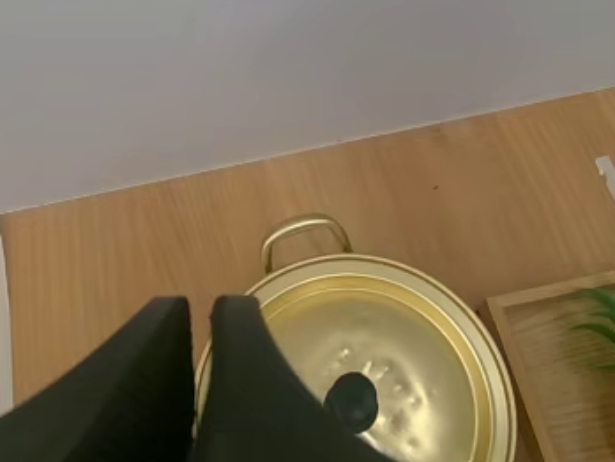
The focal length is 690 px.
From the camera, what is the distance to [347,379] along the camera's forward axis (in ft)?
1.177

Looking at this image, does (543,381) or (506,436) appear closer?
(506,436)

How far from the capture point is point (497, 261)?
19.36 inches

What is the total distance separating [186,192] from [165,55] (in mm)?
145

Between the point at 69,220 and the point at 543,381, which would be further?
the point at 69,220

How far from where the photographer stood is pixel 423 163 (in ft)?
1.731

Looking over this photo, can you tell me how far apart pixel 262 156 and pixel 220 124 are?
62 mm

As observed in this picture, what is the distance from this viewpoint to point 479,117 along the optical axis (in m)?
0.545

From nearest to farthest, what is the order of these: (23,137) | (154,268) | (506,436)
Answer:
(506,436) < (23,137) < (154,268)

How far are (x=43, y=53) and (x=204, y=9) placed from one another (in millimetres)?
92

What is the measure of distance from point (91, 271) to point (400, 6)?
11.04 inches

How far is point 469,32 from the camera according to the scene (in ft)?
1.462

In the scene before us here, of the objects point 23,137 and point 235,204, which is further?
point 235,204

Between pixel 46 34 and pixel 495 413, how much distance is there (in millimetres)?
312

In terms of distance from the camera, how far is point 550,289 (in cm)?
45.6

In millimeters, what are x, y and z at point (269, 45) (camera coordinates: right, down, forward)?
(-23, -112, 408)

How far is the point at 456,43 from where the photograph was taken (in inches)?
17.83

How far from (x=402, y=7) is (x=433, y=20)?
29mm

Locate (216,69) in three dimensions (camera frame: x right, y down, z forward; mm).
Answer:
(-56, -100, 418)

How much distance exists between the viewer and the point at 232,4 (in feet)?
1.208

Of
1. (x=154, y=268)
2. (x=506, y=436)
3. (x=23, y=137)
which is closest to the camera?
(x=506, y=436)

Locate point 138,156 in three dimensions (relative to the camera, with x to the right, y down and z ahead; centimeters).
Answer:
(-12.1, -5.4, 48.7)

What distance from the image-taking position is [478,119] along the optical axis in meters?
0.544
